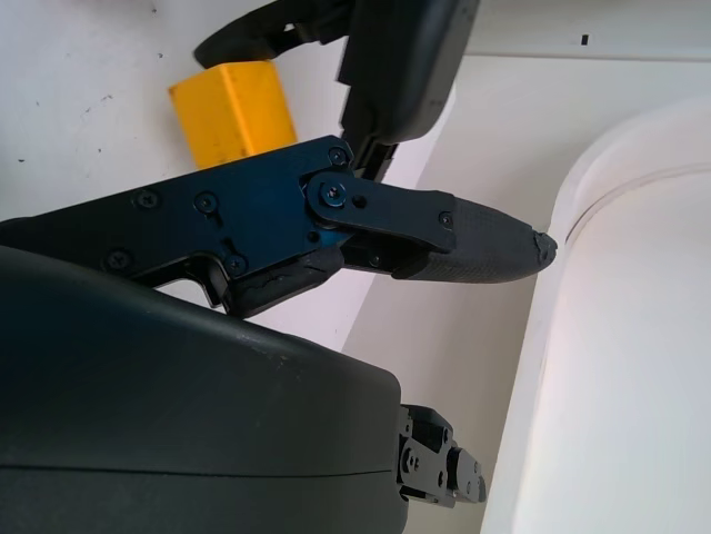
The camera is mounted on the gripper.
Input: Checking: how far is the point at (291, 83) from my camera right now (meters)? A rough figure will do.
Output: 0.45
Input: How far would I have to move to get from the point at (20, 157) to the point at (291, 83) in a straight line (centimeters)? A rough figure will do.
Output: 28
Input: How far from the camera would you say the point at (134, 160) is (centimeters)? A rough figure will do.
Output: 30
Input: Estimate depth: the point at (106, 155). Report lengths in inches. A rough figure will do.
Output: 11
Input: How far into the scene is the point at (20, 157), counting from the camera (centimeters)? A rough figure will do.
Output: 23
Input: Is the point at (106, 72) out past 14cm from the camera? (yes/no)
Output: yes
